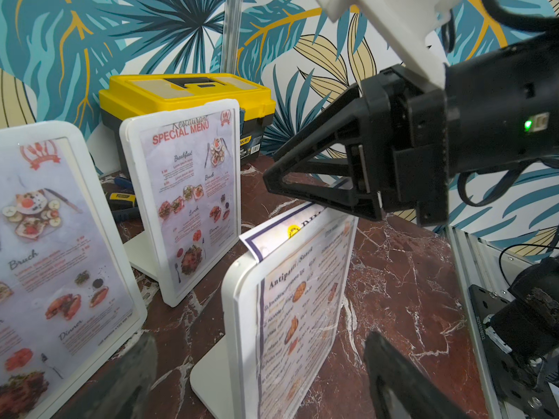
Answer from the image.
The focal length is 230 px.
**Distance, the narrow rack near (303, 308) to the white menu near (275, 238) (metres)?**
Just about 0.08m.

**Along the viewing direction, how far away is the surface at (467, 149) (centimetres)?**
The surface at (467, 149) sits about 13cm away.

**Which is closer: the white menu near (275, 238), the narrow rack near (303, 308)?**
That would be the white menu.

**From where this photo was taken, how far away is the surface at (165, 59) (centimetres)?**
53cm.

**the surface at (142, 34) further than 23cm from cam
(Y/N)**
Y

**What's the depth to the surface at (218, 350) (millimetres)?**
Around 269mm.

